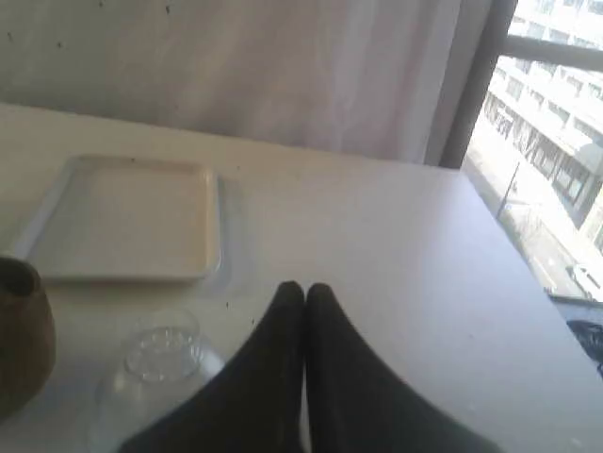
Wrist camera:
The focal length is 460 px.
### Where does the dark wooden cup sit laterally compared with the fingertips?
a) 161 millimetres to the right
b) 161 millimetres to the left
b)

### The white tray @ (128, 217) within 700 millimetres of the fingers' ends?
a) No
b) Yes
b)

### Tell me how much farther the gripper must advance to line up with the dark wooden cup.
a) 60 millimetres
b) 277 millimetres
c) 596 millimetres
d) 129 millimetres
d)

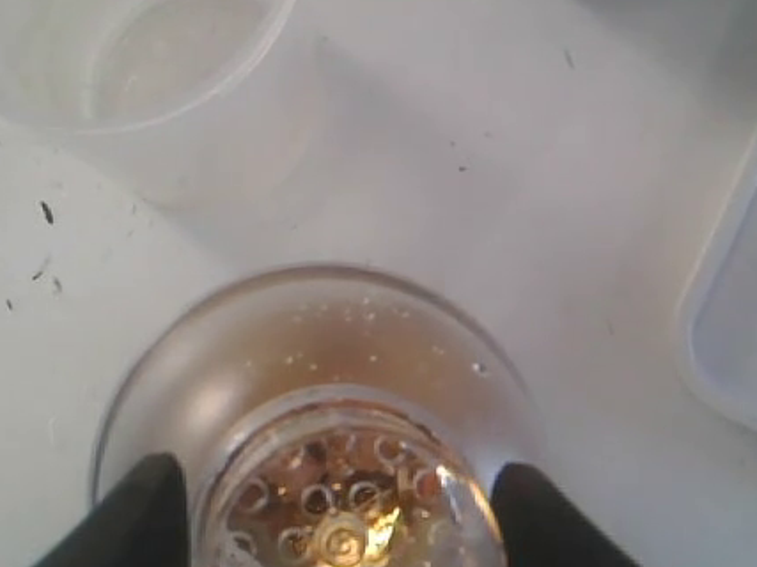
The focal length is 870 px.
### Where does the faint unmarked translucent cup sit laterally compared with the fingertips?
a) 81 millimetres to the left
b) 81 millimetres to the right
a)

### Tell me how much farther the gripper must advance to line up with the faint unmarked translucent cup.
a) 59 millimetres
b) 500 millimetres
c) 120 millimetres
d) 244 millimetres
d)

